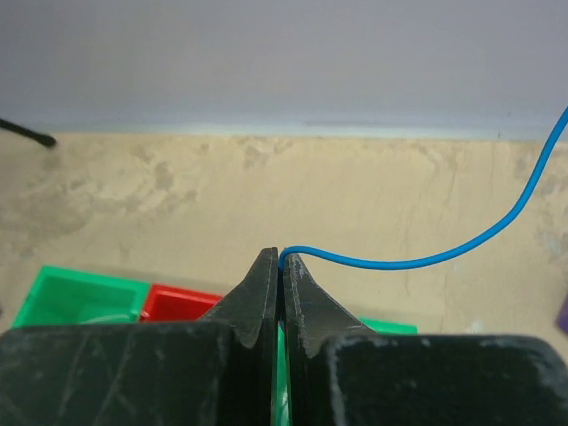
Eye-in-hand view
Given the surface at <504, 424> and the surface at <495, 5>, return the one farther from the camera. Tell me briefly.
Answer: The surface at <495, 5> is more distant.
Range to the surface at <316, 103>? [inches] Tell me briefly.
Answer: Roughly 21.3 inches.
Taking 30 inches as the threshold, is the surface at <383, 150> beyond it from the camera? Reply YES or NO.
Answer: NO.
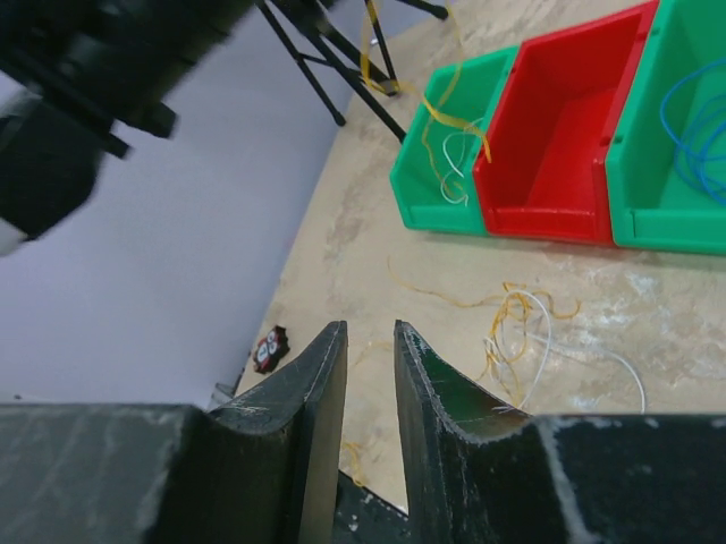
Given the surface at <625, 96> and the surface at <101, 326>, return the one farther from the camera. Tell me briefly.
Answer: The surface at <101, 326> is more distant.
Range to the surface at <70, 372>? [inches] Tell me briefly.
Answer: Roughly 25.3 inches.
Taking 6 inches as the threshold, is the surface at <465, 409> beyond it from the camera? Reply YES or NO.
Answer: NO.
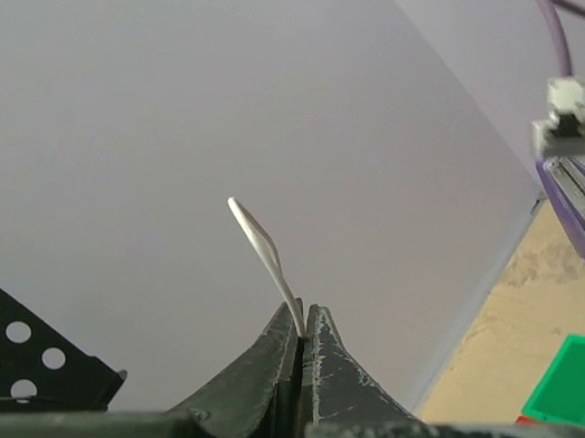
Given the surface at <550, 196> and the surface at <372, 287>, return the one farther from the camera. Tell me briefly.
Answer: The surface at <372, 287> is more distant.
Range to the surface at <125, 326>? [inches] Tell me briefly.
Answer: Roughly 27.3 inches.
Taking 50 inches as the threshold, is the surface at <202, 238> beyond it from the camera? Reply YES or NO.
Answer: NO.
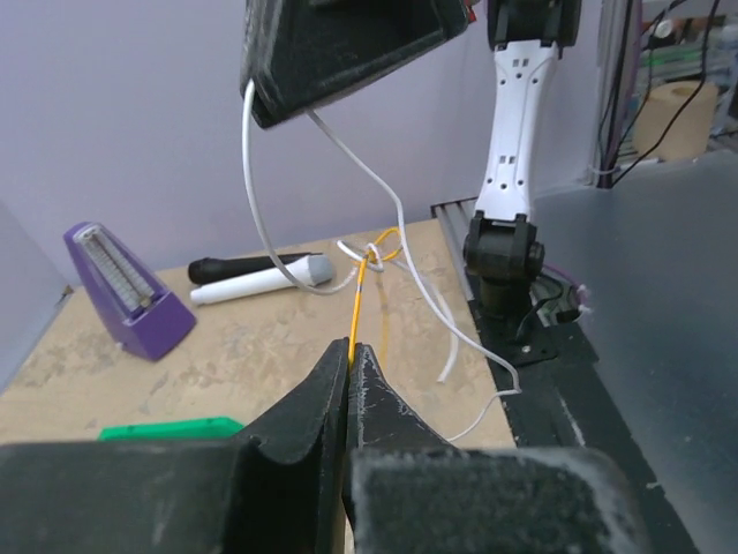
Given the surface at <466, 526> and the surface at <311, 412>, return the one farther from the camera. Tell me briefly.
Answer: The surface at <311, 412> is more distant.
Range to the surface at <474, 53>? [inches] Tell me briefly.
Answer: Roughly 26.5 inches.
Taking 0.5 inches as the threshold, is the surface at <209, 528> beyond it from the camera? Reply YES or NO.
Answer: YES.
